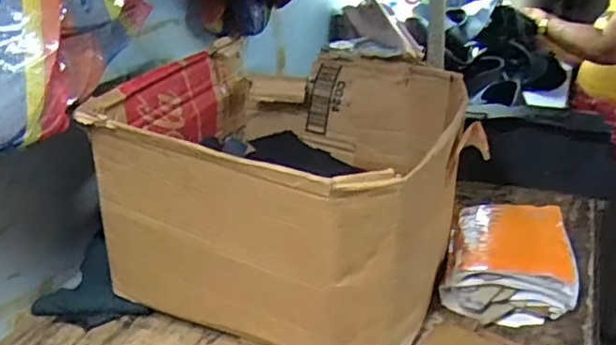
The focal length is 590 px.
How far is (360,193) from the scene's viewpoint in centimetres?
48.4

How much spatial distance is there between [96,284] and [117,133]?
0.278 m

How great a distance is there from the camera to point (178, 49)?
935mm

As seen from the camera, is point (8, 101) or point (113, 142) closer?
point (8, 101)

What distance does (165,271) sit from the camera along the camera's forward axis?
2.060 ft

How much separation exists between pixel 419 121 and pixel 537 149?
28.7 centimetres

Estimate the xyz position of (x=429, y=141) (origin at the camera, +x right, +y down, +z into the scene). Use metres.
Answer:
(0.170, -0.043, 0.829)

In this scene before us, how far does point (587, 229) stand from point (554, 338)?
0.898ft

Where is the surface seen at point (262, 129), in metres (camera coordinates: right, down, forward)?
(-0.072, -0.068, 0.928)

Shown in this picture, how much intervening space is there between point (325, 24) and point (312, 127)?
23.76 inches

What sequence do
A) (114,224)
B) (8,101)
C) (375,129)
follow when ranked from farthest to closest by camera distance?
(375,129) → (114,224) → (8,101)

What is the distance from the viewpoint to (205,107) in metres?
0.821

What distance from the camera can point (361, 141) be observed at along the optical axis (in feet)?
2.941

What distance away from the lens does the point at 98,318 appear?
689 mm

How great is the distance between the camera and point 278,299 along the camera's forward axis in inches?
22.21

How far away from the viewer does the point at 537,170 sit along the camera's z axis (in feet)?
3.383

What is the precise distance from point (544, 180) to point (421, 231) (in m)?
0.556

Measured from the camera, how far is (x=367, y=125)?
887mm

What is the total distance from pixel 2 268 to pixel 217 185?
0.328 meters

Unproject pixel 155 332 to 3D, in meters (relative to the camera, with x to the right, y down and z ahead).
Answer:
(-0.174, 0.183, 0.670)

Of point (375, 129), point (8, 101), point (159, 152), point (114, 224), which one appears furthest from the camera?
point (375, 129)

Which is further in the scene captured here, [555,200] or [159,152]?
[555,200]
